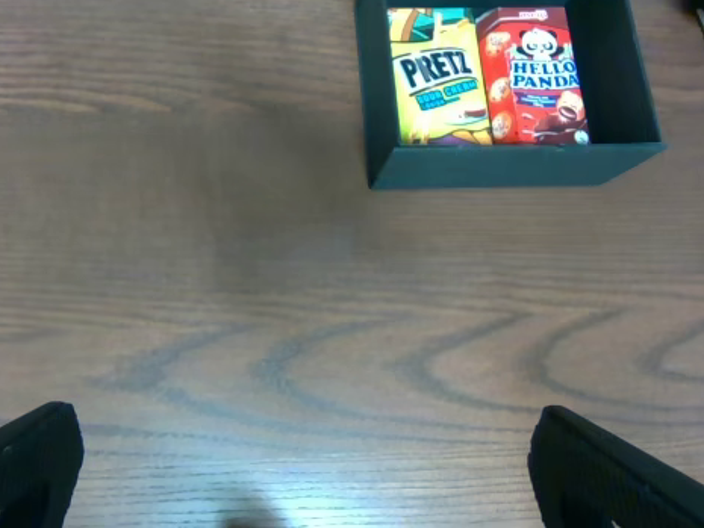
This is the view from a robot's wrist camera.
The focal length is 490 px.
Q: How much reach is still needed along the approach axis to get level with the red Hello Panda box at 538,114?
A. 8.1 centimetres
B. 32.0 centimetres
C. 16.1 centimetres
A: B.
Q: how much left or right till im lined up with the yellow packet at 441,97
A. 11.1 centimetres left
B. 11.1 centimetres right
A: B.
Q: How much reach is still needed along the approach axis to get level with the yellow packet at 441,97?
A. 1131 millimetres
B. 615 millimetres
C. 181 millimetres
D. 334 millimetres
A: D.
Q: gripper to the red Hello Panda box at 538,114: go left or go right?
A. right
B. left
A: A.
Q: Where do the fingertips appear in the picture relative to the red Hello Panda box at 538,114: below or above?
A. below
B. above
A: A.
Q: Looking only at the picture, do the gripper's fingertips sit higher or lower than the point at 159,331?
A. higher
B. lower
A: B.
